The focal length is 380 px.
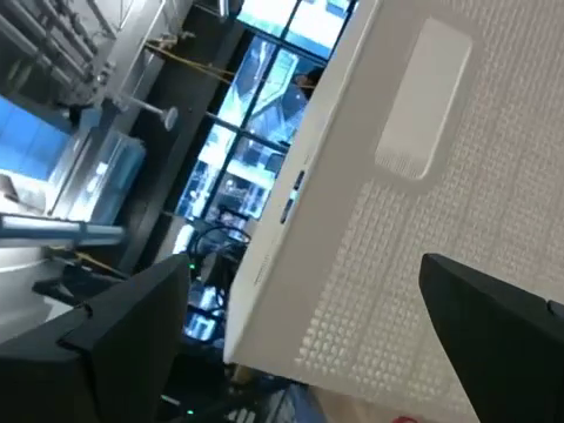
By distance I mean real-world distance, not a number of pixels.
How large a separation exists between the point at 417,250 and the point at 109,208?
3.971 meters

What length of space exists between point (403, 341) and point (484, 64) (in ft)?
0.443

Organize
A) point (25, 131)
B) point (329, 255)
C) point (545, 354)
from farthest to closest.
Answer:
point (25, 131)
point (329, 255)
point (545, 354)

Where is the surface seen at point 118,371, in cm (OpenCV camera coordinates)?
(-2.9, 2.8, 6.6)

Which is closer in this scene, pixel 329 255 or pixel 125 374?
pixel 125 374

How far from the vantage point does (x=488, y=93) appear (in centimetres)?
18.2

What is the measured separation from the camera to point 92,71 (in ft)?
10.006

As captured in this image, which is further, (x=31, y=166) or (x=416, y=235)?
(x=31, y=166)

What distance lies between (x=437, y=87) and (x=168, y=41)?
4371 mm

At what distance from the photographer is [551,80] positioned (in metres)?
0.189

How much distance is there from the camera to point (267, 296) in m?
0.157

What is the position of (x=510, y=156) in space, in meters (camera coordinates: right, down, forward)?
(0.109, -0.026, 0.182)

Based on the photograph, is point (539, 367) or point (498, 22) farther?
point (498, 22)

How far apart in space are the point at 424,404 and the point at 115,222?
13.212ft

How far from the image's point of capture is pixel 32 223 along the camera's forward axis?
8.420 ft

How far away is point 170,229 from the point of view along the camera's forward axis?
152.99 inches

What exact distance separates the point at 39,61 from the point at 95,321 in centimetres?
309.6

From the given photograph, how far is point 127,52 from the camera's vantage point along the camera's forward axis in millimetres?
3305

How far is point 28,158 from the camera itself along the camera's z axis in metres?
2.945

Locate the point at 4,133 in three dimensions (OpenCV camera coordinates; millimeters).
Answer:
(-1970, -554, 2671)

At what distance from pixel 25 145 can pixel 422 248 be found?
3.414 metres

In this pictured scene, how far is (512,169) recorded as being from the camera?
0.181m

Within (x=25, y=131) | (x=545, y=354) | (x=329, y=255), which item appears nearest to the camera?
(x=545, y=354)
